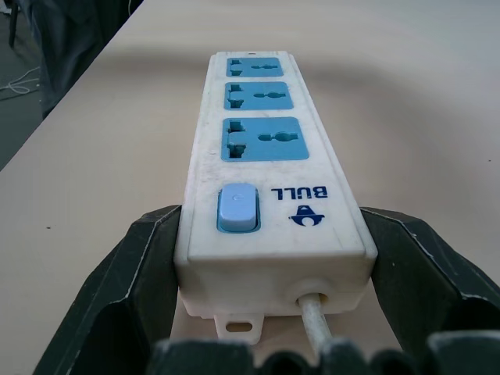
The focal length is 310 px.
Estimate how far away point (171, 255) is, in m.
0.082
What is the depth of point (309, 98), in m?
0.146
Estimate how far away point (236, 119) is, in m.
0.130
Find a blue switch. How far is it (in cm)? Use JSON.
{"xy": [236, 208], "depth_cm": 8.6}
